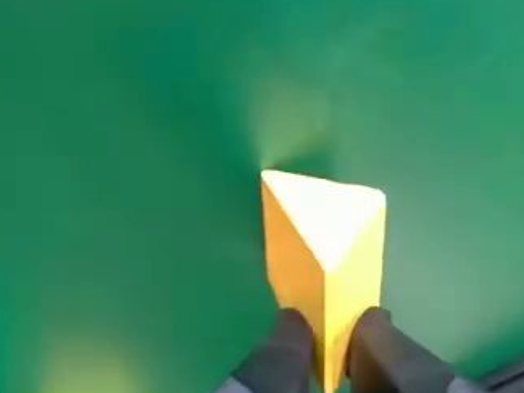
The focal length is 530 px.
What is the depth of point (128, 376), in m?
0.153
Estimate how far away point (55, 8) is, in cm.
9.1
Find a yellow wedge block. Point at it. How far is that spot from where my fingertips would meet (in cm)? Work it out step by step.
Where the fingertips would meet: pixel (336, 332), depth ≈ 10.9 cm
Yellow wedge block: pixel (323, 215), depth ≈ 10.7 cm
Forward = object depth - fingertip depth = 10.7 - 10.9 = -0.2 cm
Right of the fingertips ≈ -0.3 cm
Down from the fingertips ≈ -2.4 cm
Total distance = sqrt(forward^2 + right^2 + down^2) = sqrt((-0.2)^2 + (-0.3)^2 + (-2.4)^2) = 2.4 cm
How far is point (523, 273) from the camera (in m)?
0.152
